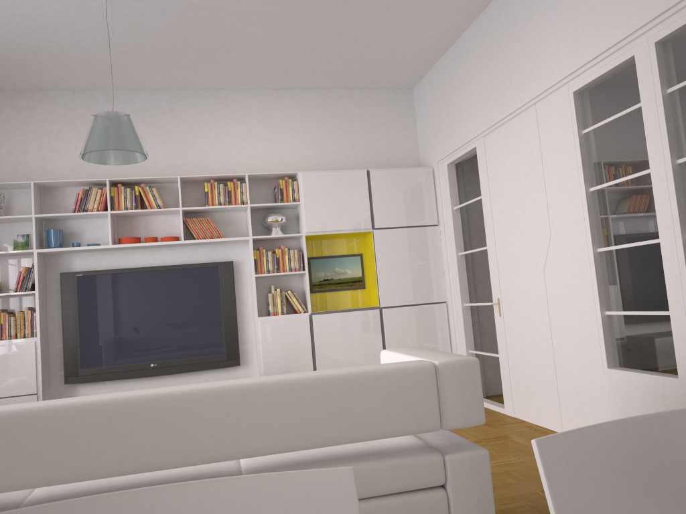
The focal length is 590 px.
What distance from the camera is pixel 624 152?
3612 mm

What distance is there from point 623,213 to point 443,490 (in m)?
2.25

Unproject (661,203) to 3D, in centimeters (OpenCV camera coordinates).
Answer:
(176, -23, 328)

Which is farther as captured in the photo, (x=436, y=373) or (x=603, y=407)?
(x=603, y=407)

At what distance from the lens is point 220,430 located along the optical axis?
207 cm

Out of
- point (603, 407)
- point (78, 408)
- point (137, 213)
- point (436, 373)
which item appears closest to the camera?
point (78, 408)

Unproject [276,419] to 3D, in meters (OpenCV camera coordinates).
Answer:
(-0.24, 0.62, 2.12)

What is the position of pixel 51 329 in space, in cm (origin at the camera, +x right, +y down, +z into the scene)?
(-283, 83, 576)

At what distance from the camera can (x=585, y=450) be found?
29.6 inches

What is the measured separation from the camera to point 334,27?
17.1 ft

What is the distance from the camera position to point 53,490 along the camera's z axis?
214 cm

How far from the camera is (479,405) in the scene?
229cm

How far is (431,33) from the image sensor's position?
5.50 metres

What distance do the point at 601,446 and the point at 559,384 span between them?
390 cm

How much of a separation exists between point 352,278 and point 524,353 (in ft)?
7.16

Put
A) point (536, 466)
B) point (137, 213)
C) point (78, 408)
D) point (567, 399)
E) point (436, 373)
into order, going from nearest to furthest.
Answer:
point (78, 408) → point (436, 373) → point (536, 466) → point (567, 399) → point (137, 213)

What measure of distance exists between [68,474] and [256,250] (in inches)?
172

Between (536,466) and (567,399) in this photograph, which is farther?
(567,399)

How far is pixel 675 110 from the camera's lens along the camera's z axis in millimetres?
3201

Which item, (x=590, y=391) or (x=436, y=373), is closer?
(x=436, y=373)

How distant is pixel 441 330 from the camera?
6293mm

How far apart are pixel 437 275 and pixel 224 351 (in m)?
2.36

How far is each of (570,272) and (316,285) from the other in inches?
114
